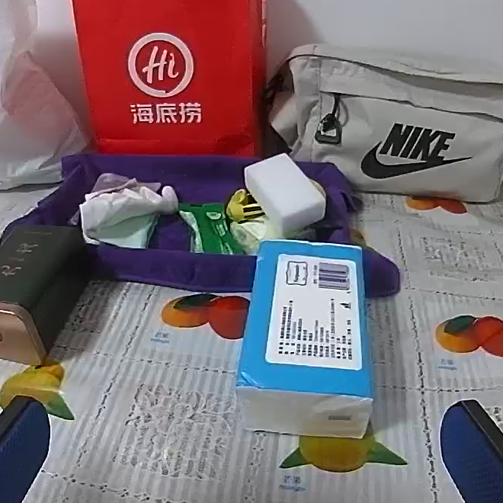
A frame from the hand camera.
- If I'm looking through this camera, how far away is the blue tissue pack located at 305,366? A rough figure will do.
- 30cm.
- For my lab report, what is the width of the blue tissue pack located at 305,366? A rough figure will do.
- 9cm.
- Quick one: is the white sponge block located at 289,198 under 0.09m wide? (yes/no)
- Yes.
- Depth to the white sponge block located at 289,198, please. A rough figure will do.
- 45cm.
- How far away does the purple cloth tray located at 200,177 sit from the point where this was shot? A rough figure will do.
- 60cm.
